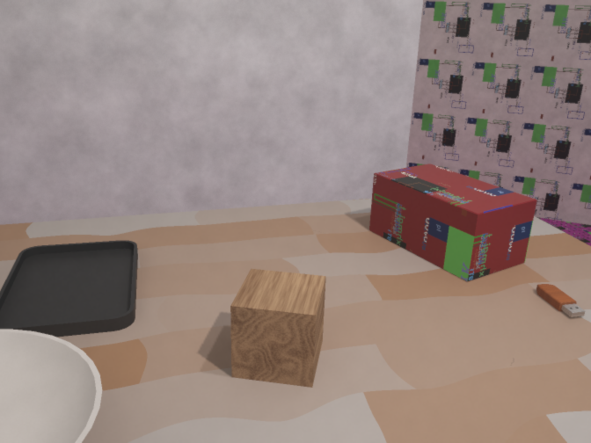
Operator: Find which of the tray at column 69, row 289 and the block at column 278, row 327 lies farther from the camera.
Robot: Seen from the camera, of the tray at column 69, row 289 and the block at column 278, row 327 the further one is the tray.
Operator: Estimate the true distance between the plug at column 559, row 300 and the box at column 452, row 220. A rough figure will do.
Robot: From the plug at column 559, row 300 to the box at column 452, row 220 it is 0.11m.
Operator: Depth to the box at column 452, row 220, please. A rough figure will do.
Robot: The box at column 452, row 220 lies at roughly 0.49m from the camera.
Operator: Report the depth value at the plug at column 559, row 300. A rough figure will do.
Robot: The estimated depth of the plug at column 559, row 300 from the camera is 0.45m.
Operator: i need the depth for the surface at column 361, row 193
A rough figure will do.
Robot: The camera is separated from the surface at column 361, row 193 by 0.97m.
Operator: Is the distance from the camera to the surface at column 247, row 102 greater than the distance to the surface at column 514, row 237? (yes/no)
Robot: Yes
